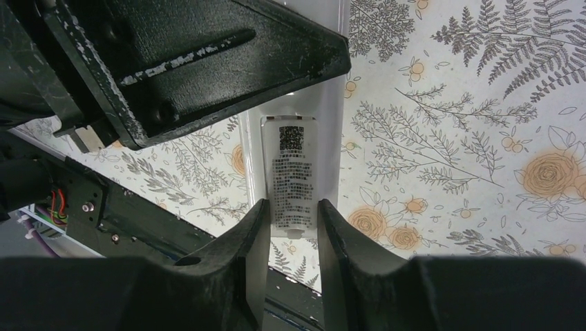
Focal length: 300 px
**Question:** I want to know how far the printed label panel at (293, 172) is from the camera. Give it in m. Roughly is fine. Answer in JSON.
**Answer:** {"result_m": 0.14}

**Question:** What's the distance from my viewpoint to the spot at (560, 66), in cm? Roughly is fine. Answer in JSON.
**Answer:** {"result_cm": 24}

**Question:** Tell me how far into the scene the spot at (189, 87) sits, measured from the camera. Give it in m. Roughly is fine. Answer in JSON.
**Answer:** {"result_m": 0.11}

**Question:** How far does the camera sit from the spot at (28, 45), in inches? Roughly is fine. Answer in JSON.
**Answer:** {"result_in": 4}

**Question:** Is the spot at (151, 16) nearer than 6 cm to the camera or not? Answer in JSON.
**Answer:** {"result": false}

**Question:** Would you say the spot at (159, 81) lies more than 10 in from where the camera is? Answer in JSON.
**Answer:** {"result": false}

